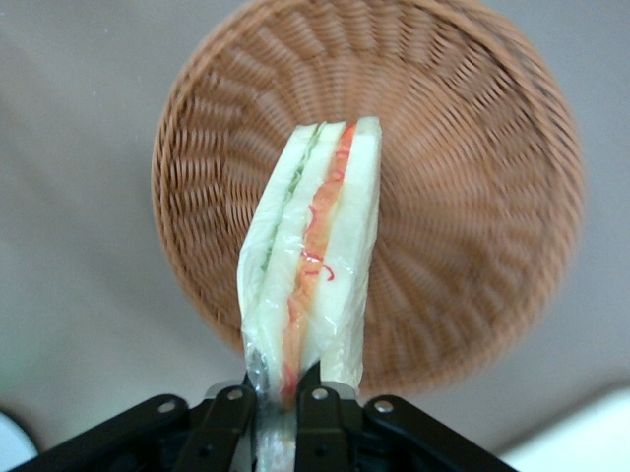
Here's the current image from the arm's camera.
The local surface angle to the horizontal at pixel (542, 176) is 63°.
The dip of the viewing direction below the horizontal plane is 70°.
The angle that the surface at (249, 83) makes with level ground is 50°.
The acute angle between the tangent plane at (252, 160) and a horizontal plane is 4°.
